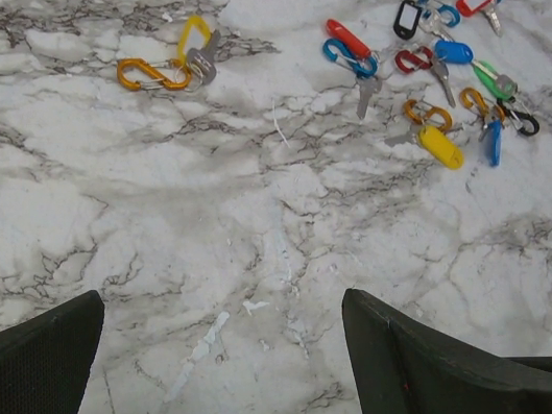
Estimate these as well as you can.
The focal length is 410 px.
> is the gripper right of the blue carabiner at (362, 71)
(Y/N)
N
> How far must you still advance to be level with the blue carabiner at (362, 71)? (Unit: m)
It's 0.259 m.
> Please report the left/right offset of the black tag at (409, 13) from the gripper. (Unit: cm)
From here, 17.2 cm to the right.
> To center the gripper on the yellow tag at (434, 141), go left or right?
For the yellow tag at (434, 141), it's right.
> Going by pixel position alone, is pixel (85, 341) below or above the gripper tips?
Pixel (85, 341) appears below the gripper tips in the camera image.
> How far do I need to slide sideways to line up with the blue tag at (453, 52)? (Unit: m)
My estimate is 0.214 m to the right.
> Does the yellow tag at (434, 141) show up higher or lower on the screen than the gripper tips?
The yellow tag at (434, 141) is higher in the picture.
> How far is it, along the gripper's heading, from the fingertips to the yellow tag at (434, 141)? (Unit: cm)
The yellow tag at (434, 141): 21.5 cm.
